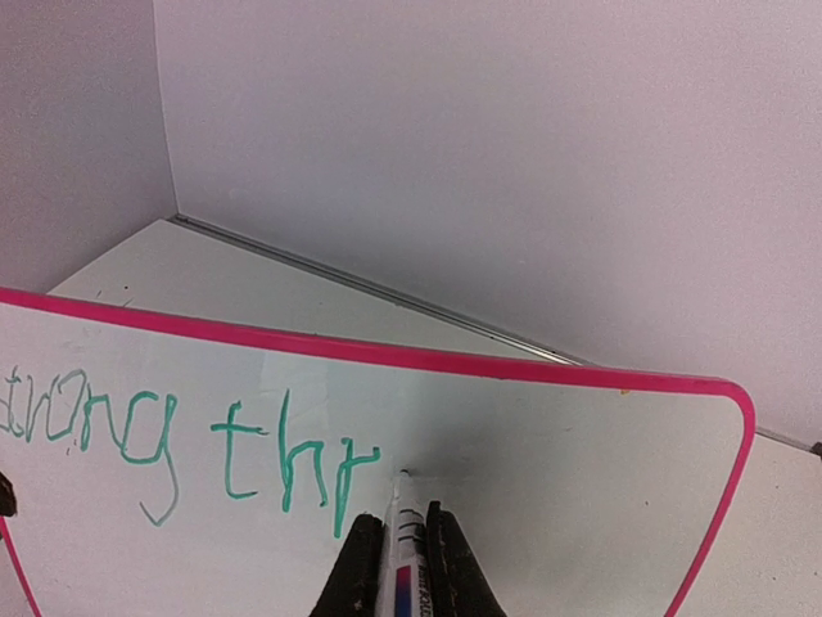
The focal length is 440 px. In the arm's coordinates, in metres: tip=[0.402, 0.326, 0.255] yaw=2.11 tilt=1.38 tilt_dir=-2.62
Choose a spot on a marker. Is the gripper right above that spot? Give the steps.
Marker: pixel (403, 597)
Going straight down, the gripper lands at: (411, 532)
Error right in the image ≈ -0.004 m
Error up in the image ≈ -0.022 m
Image right, in the arm's axes = (cos(yaw), sin(yaw)) = (cos(2.11), sin(2.11)) = (-0.513, 0.858)
Image up, in the arm's axes = (-sin(yaw), cos(yaw)) = (-0.858, -0.513)
Move = error right * image right + error up * image up = -0.004 * (-0.513, 0.858) + (-0.022) * (-0.858, -0.513) = (0.021, 0.008) m
Target = tip + move = (0.402, 0.326) + (0.021, 0.008) = (0.423, 0.334) m
Distance to move = sqrt(0.021^2 + 0.008^2) = 0.022 m
Lined up (within 0.02 m)? 0.022 >= 0.02, so no
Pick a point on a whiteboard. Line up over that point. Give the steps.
Whiteboard: pixel (198, 462)
Going straight down, the gripper lands at: (411, 532)
Error right in the image ≈ -0.071 m
Error up in the image ≈ 0.034 m
Image right, in the arm's axes = (cos(yaw), sin(yaw)) = (cos(2.11), sin(2.11)) = (-0.513, 0.858)
Image up, in the arm's axes = (-sin(yaw), cos(yaw)) = (-0.858, -0.513)
Move = error right * image right + error up * image up = -0.071 * (-0.513, 0.858) + 0.034 * (-0.858, -0.513) = (0.007, -0.078) m
Target = tip + move = (0.402, 0.326) + (0.007, -0.078) = (0.409, 0.248) m
Distance to move = sqrt(0.007^2 + (-0.078)^2) = 0.078 m
Lined up to begin with (within 0.02 m)? 0.078 >= 0.02, so no
